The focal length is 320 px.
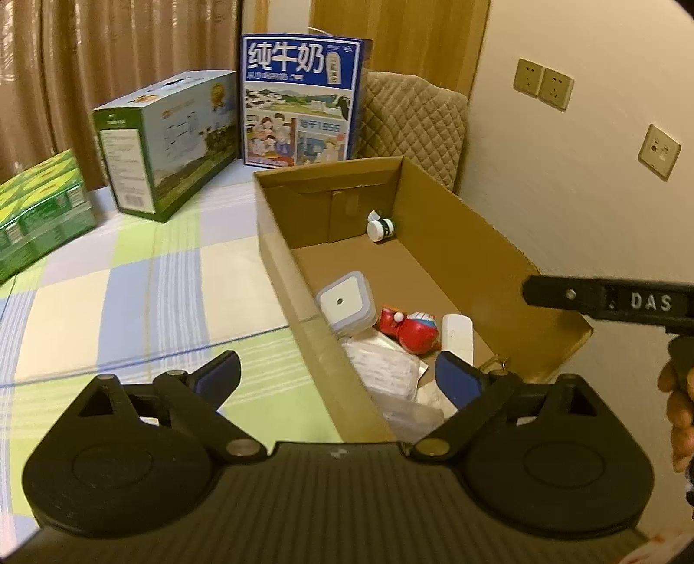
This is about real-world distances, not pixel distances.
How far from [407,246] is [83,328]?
47.1 cm

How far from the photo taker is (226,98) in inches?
21.12

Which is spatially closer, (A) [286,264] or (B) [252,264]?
(A) [286,264]

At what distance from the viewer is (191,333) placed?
340 mm

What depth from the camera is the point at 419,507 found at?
4.4cm

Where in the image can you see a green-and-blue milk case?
(167, 143)

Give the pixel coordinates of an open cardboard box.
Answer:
[277, 242]

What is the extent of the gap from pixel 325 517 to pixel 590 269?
2.700ft

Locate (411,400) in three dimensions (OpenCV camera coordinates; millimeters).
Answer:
(67, 114, 278)

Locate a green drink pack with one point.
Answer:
[39, 208]

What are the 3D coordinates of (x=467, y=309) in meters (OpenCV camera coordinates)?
(0.162, 0.042, 0.387)

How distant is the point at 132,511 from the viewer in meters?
0.036

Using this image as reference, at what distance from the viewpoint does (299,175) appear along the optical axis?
1.237ft

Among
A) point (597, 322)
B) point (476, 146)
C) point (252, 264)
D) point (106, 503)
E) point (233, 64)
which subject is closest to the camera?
point (106, 503)

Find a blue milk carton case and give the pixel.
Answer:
(301,101)

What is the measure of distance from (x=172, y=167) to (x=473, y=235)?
0.456 meters

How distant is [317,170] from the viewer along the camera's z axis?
1.253ft

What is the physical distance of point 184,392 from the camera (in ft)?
0.264

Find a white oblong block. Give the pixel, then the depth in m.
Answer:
[457, 336], 0.352 m

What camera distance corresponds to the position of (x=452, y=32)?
620 mm

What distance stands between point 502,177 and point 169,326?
0.856 metres

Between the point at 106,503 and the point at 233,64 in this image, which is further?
the point at 233,64

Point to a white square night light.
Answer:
(344,306)
